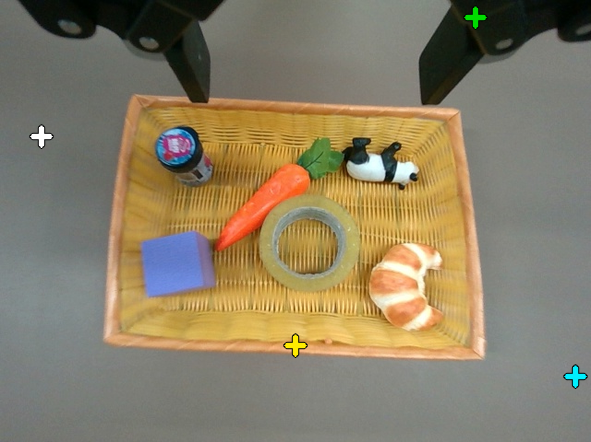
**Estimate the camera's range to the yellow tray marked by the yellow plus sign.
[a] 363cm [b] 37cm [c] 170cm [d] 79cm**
b

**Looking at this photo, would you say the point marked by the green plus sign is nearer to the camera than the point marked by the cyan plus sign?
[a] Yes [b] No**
a

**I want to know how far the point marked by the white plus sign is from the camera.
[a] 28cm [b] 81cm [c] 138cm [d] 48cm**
d

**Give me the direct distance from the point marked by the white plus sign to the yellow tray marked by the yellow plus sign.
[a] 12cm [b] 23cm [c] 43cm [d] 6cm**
c

